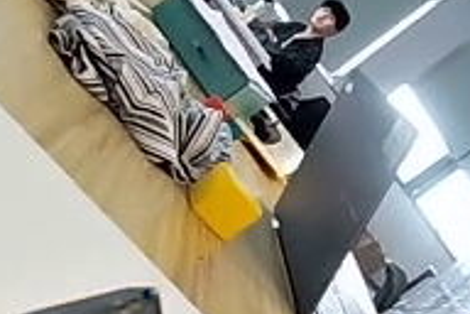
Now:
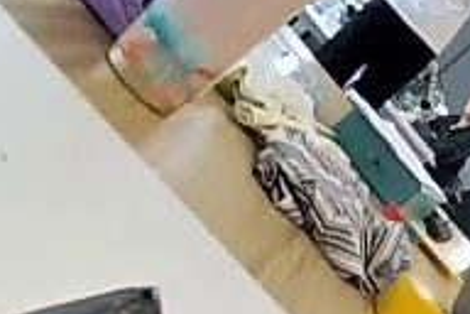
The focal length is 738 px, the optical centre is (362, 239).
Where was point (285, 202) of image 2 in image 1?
[86, 75]
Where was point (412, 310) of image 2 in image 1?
[228, 202]
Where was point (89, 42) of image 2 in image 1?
out of view
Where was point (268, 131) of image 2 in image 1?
out of view
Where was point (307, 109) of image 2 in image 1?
out of view
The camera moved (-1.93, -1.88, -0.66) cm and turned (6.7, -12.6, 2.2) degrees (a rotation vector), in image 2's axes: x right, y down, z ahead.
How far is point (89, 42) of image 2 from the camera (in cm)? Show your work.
In image 1: out of view, so can't triangulate
Depth ~ 50.6 cm
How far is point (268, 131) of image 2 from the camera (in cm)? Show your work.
In image 1: out of view, so can't triangulate
Depth ~ 71.4 cm
